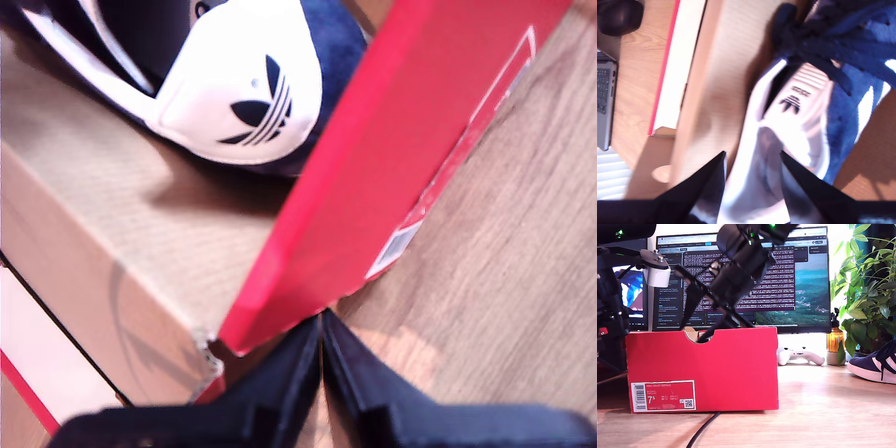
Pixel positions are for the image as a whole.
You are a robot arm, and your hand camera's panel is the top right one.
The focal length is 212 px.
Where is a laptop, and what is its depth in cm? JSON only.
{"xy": [604, 103], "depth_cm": 55.1}
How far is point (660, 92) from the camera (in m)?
0.335
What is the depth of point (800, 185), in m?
0.091
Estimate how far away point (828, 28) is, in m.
0.127
